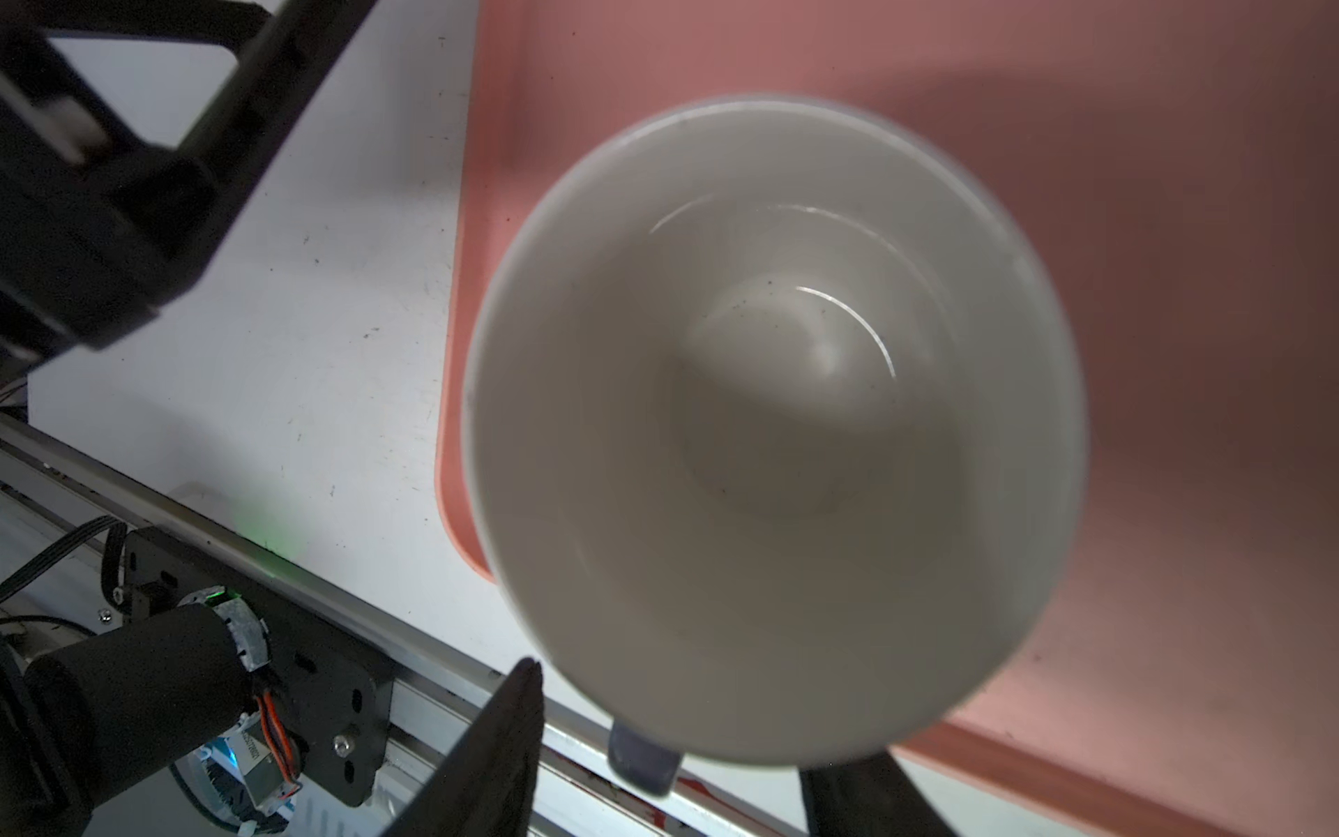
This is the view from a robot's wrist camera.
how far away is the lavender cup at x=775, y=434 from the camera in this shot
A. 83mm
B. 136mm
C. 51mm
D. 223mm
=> B
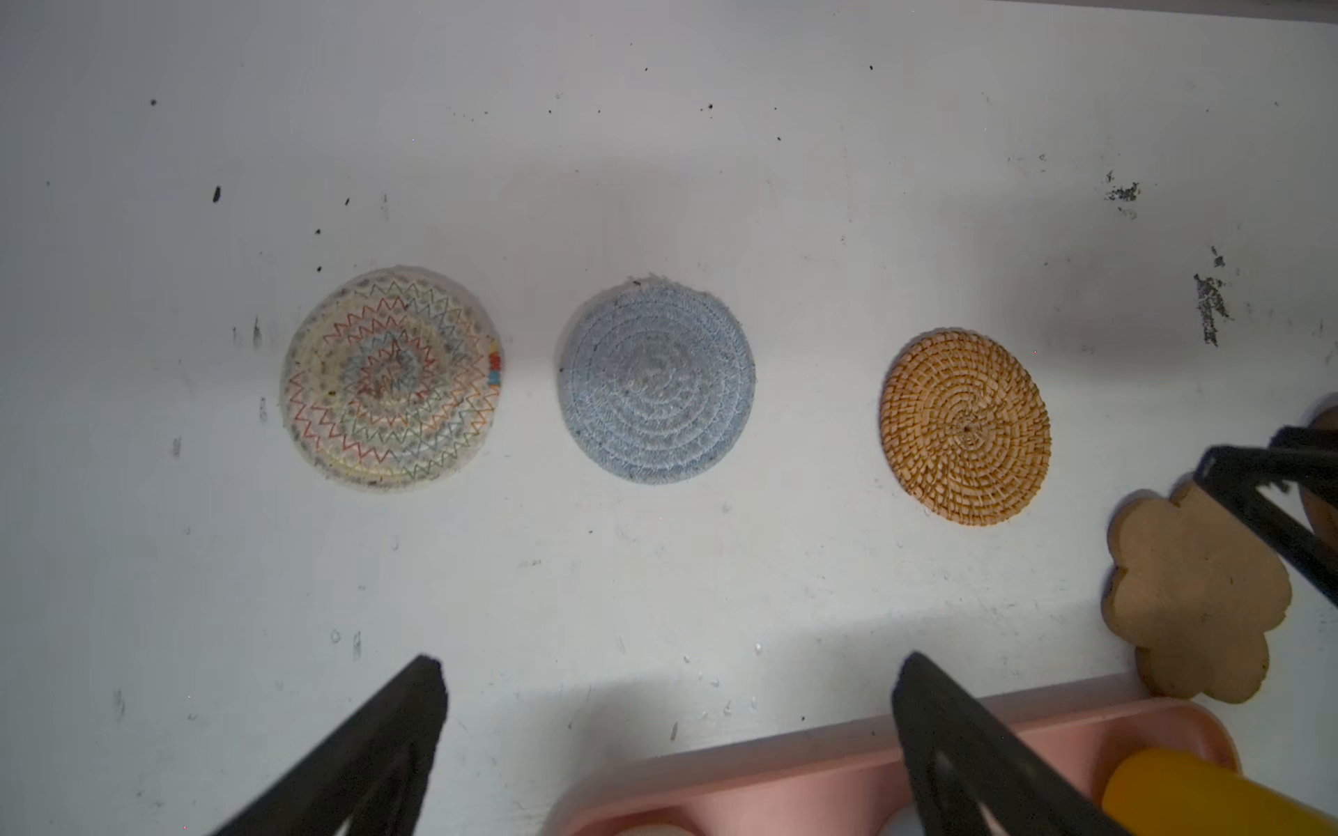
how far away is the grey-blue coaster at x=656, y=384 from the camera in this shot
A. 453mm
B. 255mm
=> B
